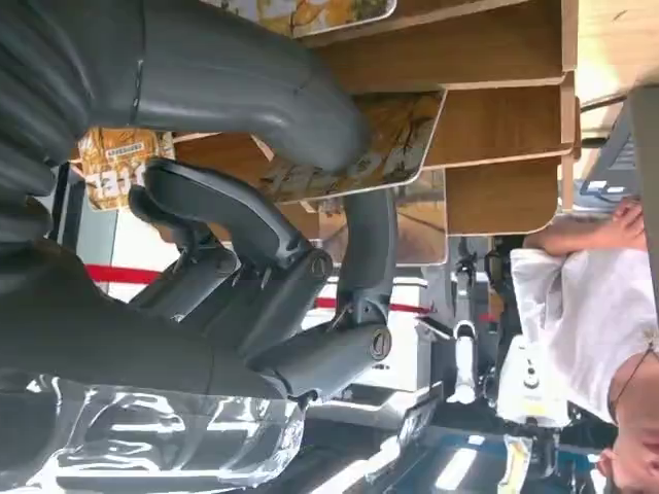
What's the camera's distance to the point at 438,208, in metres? About 0.170 m
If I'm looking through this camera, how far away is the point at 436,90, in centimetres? About 13.2 cm
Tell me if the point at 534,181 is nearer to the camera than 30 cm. Yes
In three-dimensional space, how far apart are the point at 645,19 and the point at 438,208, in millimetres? About 194 mm
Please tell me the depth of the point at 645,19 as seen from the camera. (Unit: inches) About 9.5 in
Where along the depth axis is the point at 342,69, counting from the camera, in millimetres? About 143 mm
